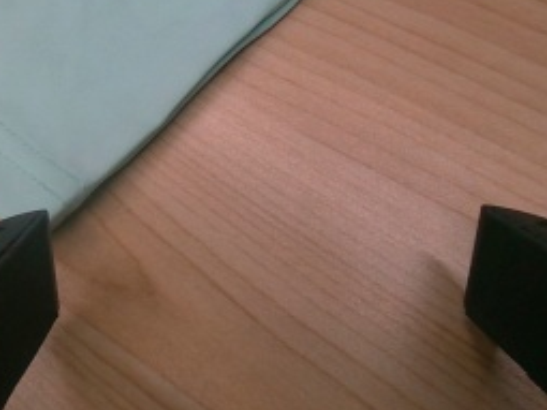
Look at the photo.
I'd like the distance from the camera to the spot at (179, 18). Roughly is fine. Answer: Maybe 5 inches.
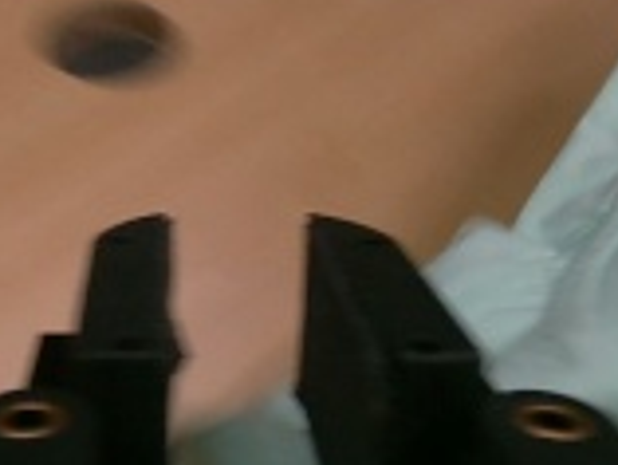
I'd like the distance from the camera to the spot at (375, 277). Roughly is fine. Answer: Maybe 4 inches.
